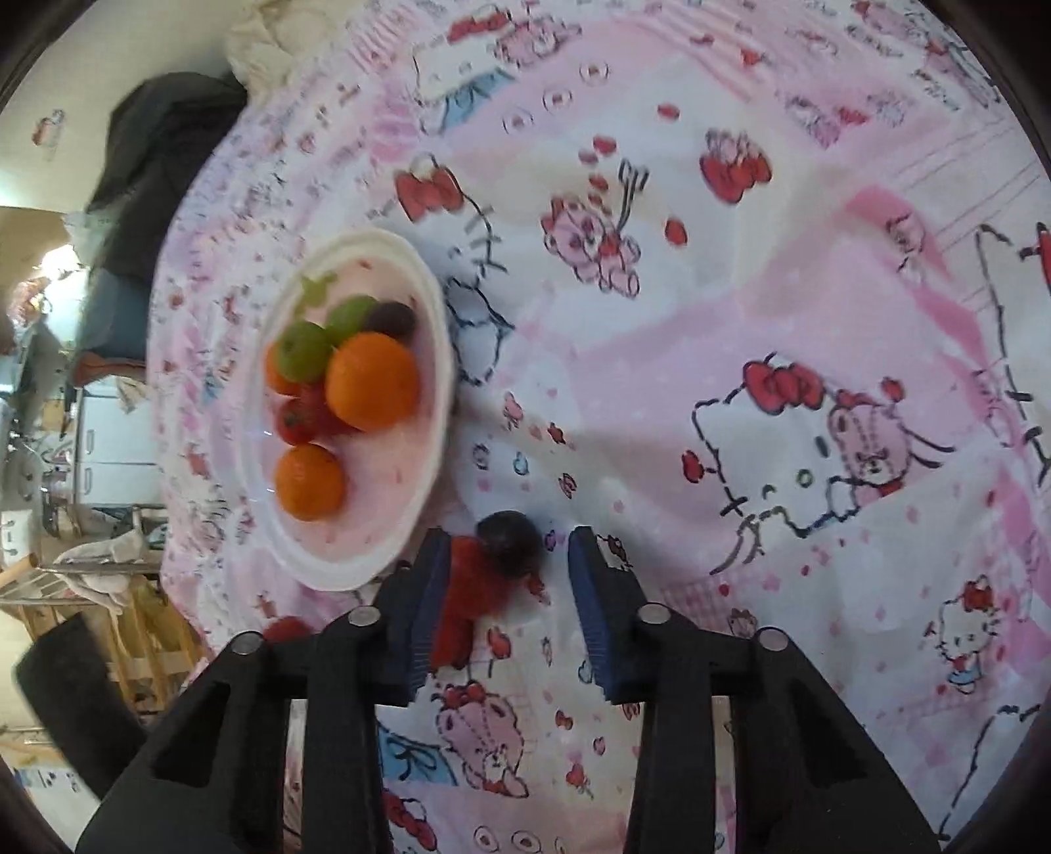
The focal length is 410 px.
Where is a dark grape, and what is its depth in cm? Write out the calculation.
Pixel: (512, 540)
Edges: (490, 555), (537, 529)
Span in the image = √((537 − 490)² + (555 − 529)²) = 54 px
Real span ≈ 1.9 cm
Distance from the camera = focal length × real span / span in the image = 410 × 1.9 / 54 = 14.4 cm
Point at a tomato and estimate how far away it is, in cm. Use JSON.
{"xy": [297, 425], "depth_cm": 20.4}
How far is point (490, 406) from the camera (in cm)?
15.2
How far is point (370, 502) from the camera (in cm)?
20.3
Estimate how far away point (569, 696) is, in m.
0.127
